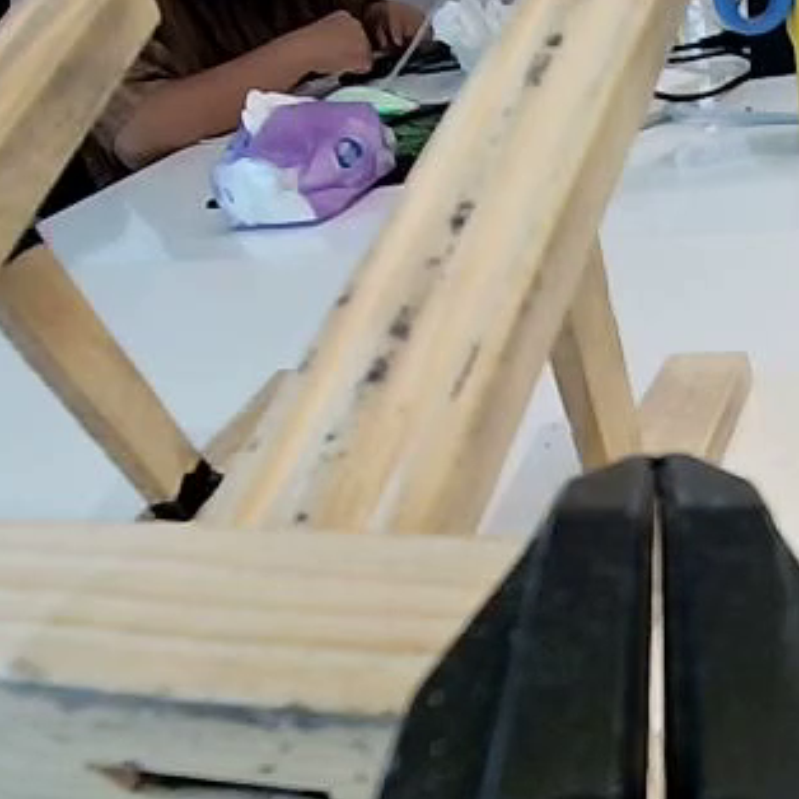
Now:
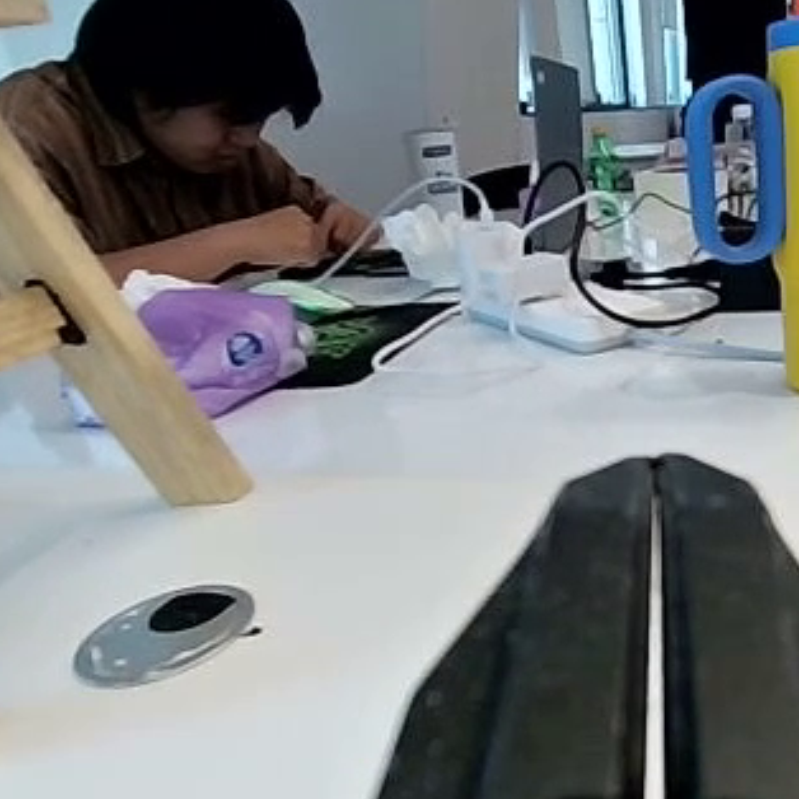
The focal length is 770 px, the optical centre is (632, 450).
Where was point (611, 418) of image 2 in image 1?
[656, 187]
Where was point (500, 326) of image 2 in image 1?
hidden
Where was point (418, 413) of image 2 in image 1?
hidden
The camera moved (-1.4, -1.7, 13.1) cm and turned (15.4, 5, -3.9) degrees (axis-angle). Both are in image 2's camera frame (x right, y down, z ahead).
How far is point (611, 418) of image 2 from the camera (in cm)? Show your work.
Match in image 1: (656, 187)
Lens distortion: small
Corrected for the turn = (656, 187) rotated by (-15.4, -5, 3.9) degrees = (599, 403)
Shift in y = 403 - 418 = -15 px
Pixels from centre = 403 - 450 = -47 px
Depth = (focal length * move down - pixels from centre * move ahead) / shift = (770 * (-1.7) - (-47) * 13.1) / (-15) = (-1309 - (-615.7)) / (-15) = -693.3 / (-15) = 46.2 cm
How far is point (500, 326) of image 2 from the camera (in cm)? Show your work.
Match in image 1: hidden, so can't triangulate
Depth by eye ~ 69.3 cm
